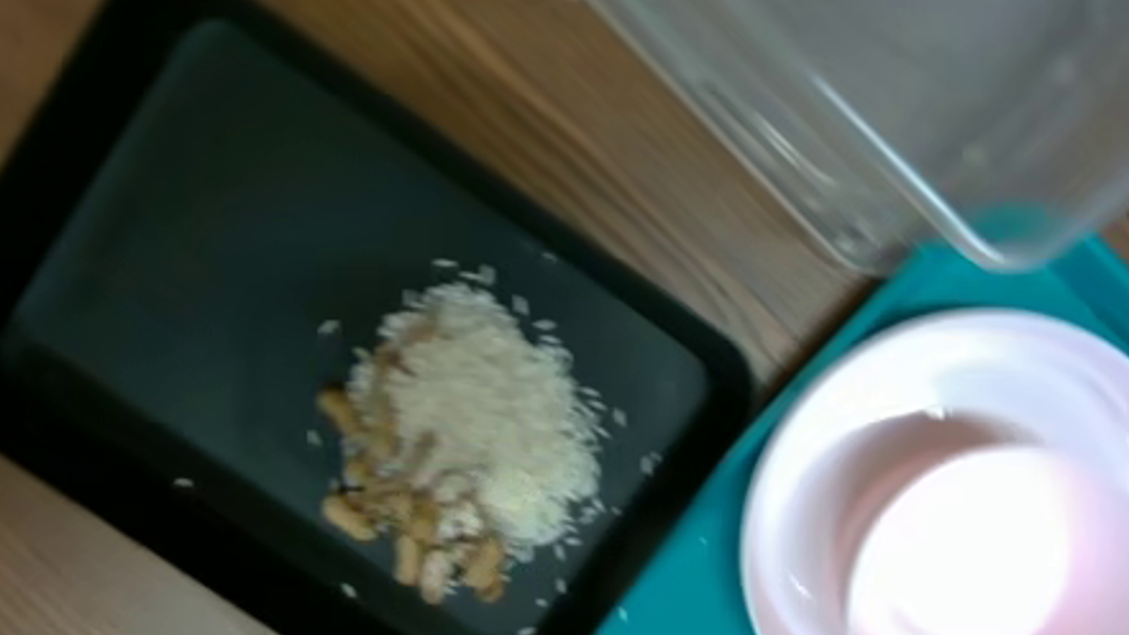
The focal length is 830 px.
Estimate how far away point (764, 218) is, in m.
0.334
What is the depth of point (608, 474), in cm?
34.4
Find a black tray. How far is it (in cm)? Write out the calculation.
Pixel: (226, 203)
Edges: (16, 149), (625, 584)
Size in pixels = sqrt((625 - 16)^2 + (584 - 149)^2) = 748 px
Real size: about 27.1 cm
Distance = focal length * real size / size in pixels = 830 * 27.1 / 748 = 30.1 cm
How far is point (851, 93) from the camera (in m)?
0.327
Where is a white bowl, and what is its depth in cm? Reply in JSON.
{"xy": [976, 377], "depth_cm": 33.3}
